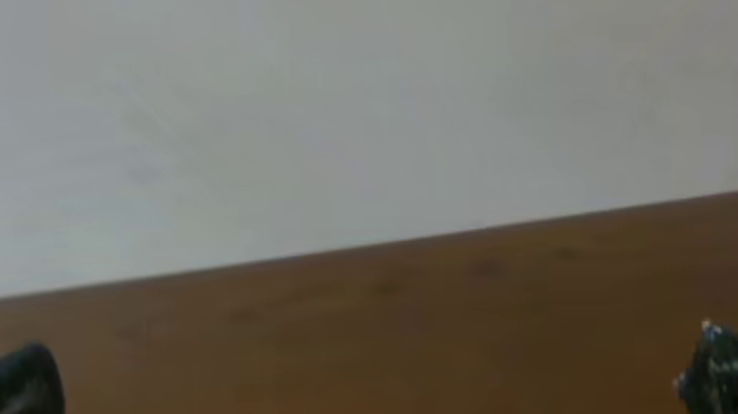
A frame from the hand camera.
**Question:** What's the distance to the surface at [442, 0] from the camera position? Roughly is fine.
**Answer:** Roughly 558 millimetres

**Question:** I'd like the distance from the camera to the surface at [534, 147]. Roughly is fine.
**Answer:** Roughly 606 millimetres

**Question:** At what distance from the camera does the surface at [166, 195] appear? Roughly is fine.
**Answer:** Roughly 620 millimetres

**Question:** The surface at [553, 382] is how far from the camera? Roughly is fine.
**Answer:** Roughly 420 millimetres

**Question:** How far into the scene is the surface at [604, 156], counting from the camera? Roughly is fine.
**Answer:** Roughly 611 millimetres

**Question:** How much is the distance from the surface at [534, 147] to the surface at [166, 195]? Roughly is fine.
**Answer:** Roughly 365 millimetres

